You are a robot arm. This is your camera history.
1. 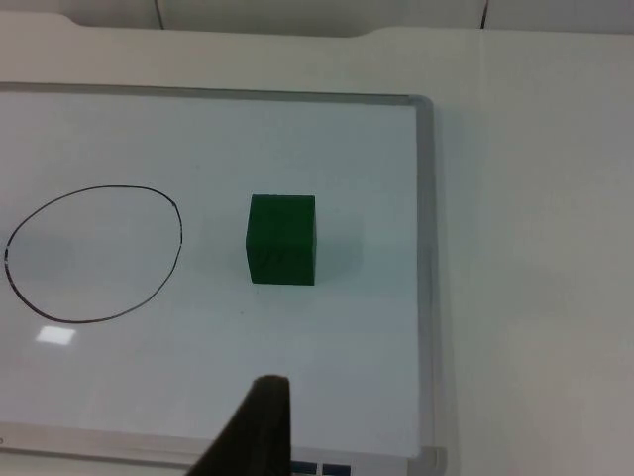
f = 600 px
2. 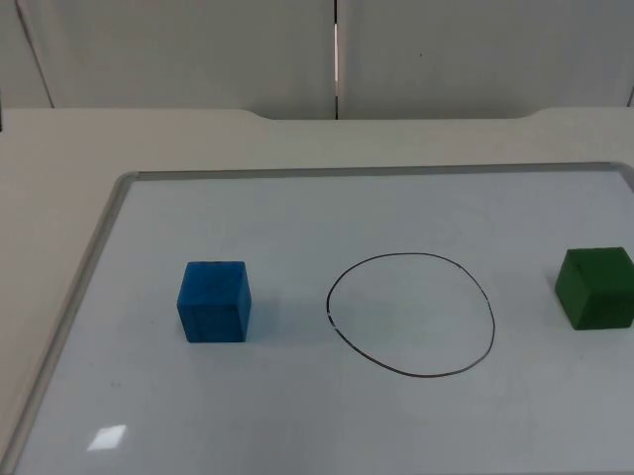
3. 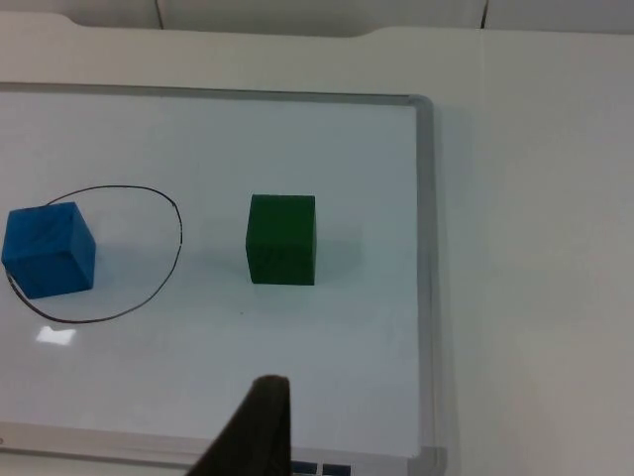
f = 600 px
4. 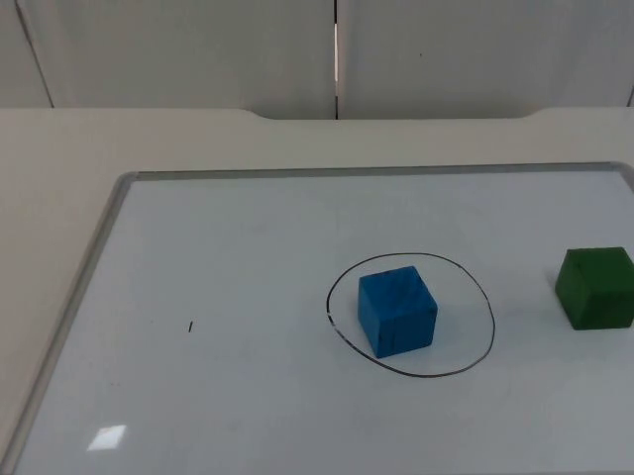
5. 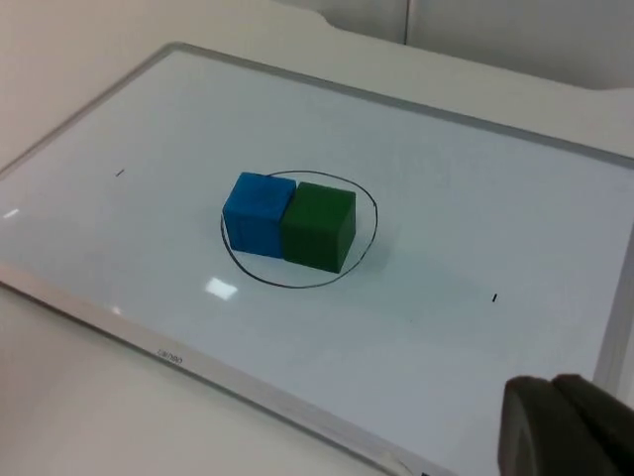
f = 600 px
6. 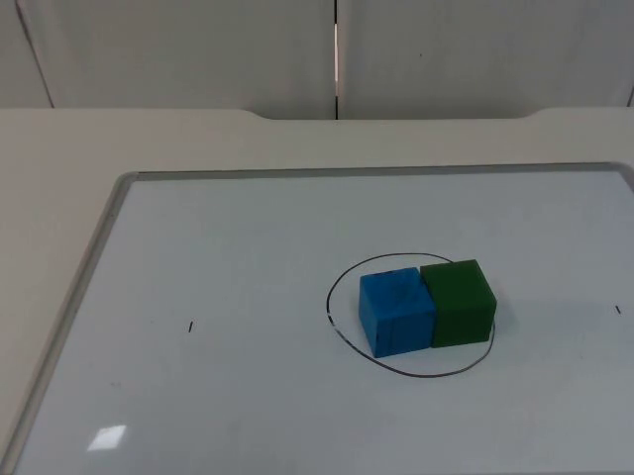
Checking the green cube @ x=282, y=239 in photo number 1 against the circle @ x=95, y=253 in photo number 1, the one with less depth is the green cube.
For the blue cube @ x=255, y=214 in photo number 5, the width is 2 inches.
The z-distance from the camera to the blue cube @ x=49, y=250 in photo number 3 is 17 inches.
